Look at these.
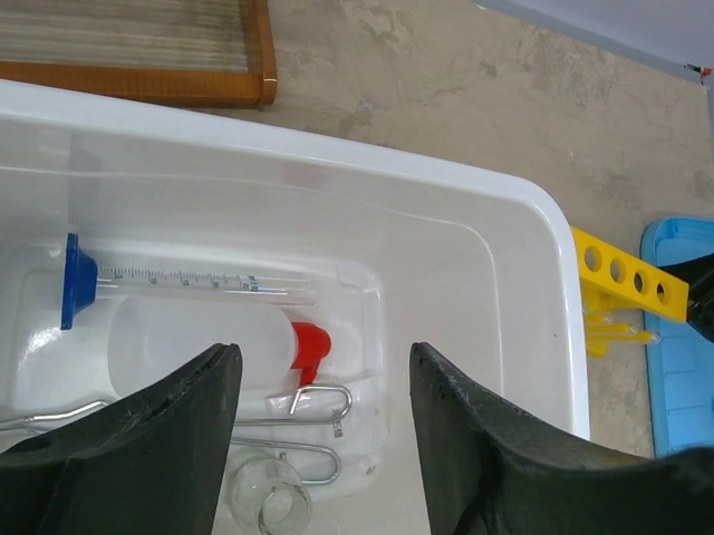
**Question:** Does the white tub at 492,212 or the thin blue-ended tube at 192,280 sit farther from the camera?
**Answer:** the thin blue-ended tube

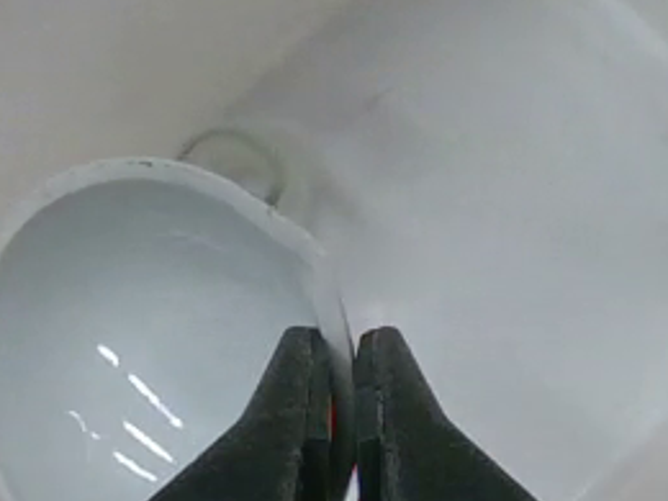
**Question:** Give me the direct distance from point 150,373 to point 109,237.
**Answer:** approximately 22 mm

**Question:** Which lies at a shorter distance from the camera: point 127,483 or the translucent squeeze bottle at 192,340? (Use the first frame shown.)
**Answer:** point 127,483

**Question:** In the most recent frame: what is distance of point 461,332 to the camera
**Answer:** approximately 388 mm

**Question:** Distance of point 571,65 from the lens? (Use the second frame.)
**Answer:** approximately 400 mm

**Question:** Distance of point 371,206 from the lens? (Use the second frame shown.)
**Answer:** approximately 394 mm

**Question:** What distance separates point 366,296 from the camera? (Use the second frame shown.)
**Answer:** approximately 391 mm

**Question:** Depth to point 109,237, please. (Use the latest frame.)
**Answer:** approximately 168 mm

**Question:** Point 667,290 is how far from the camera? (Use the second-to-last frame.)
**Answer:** approximately 445 mm

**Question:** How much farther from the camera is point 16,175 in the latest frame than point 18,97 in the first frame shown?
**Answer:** 150 mm

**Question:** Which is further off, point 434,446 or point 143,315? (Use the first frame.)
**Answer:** point 143,315

